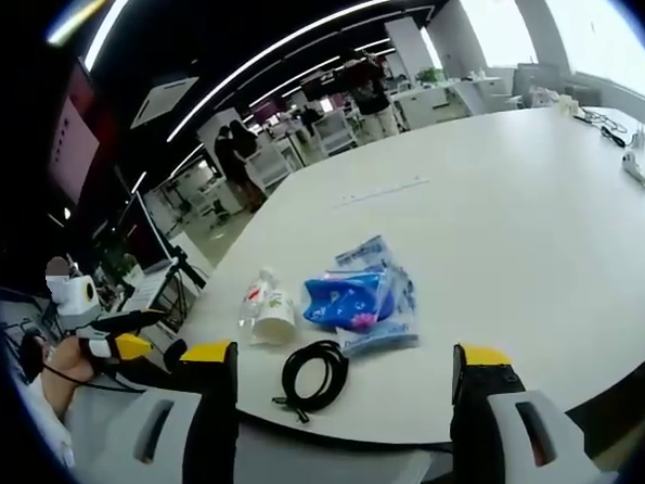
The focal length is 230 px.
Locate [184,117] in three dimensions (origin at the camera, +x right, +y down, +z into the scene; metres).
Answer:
(-3.158, -2.770, 3.912)

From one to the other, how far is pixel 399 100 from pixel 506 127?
242.8 centimetres

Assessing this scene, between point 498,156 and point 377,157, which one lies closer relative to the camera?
point 498,156

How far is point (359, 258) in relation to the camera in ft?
1.397

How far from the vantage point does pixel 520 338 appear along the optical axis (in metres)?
0.179

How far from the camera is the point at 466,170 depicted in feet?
1.655

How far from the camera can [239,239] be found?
88.6cm

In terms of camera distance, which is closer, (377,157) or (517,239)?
(517,239)

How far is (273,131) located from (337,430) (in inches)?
154.22

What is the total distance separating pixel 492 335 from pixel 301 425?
0.274 meters

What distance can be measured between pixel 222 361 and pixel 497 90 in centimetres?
360.9

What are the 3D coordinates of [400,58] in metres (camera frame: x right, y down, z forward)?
(1.711, -4.375, 3.878)

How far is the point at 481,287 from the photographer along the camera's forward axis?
265mm

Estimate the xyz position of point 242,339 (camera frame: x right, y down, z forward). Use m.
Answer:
(-0.170, 0.199, 0.426)

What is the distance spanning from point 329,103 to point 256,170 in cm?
153.4

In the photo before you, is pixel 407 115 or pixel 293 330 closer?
pixel 293 330

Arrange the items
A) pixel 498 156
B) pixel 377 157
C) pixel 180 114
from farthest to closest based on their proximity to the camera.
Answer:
pixel 180 114
pixel 377 157
pixel 498 156

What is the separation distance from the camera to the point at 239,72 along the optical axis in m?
3.379

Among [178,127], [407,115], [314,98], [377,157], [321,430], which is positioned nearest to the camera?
[321,430]

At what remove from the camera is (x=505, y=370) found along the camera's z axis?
56 millimetres

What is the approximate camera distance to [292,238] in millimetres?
660

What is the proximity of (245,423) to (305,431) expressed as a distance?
0.115 m

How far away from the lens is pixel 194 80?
2.413 m
